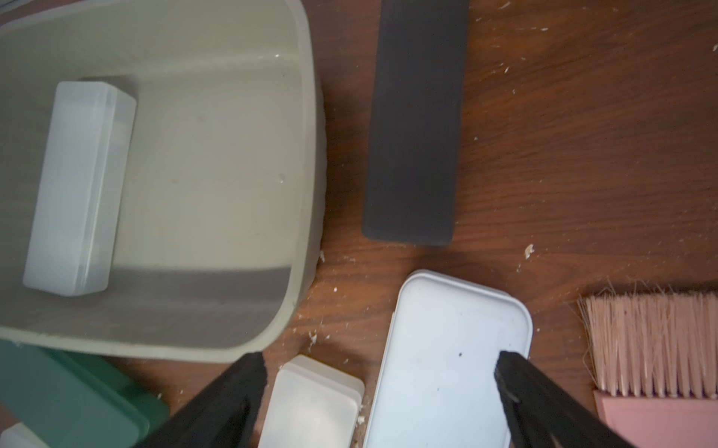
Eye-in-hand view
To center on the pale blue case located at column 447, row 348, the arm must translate right.
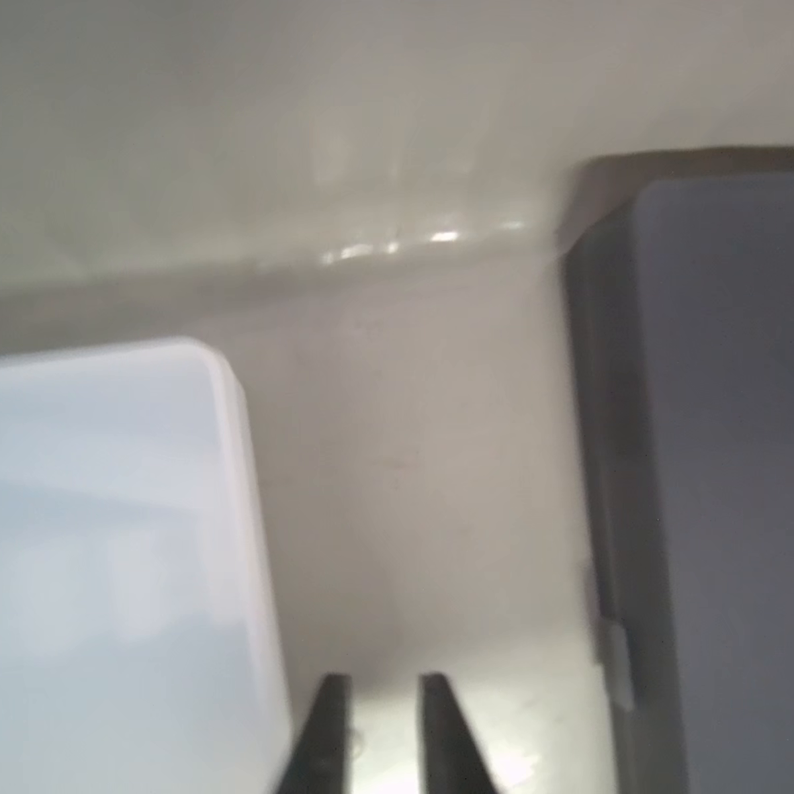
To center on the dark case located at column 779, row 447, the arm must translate right.
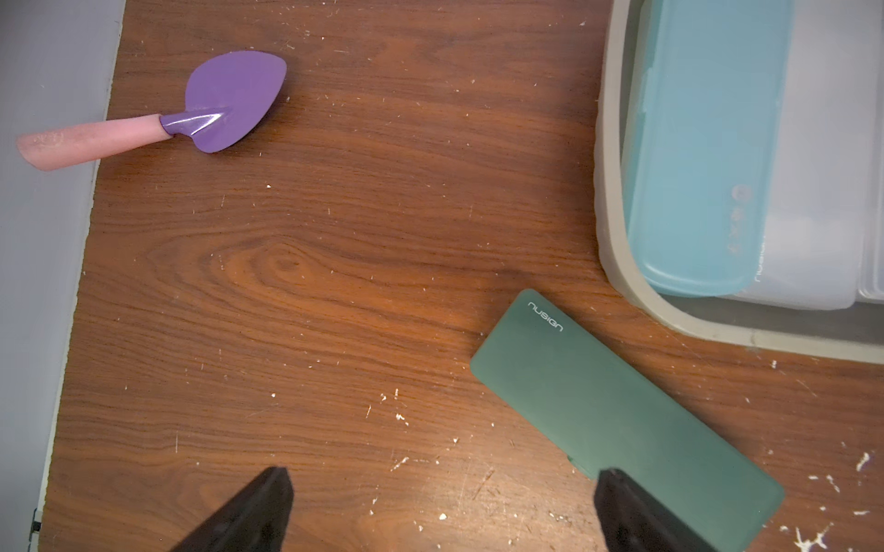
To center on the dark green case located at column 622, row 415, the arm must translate right.
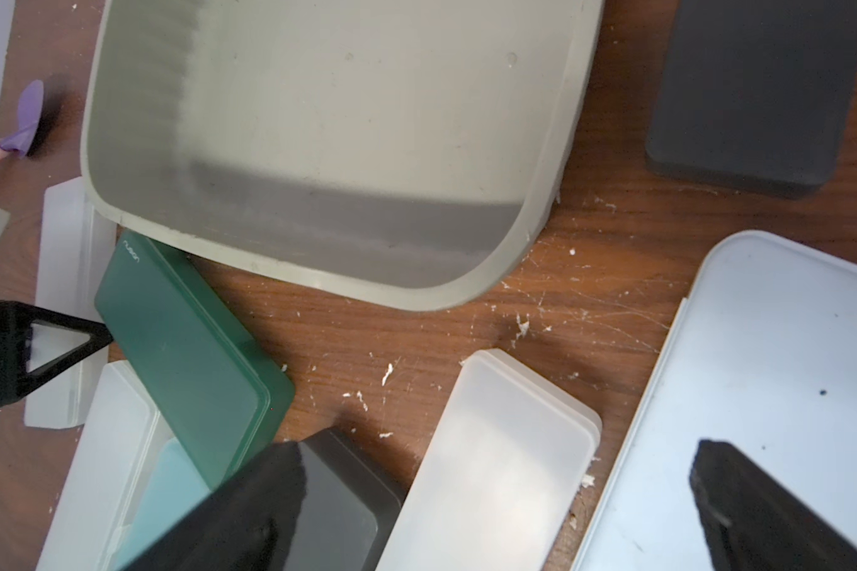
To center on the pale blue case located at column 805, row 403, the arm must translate right.
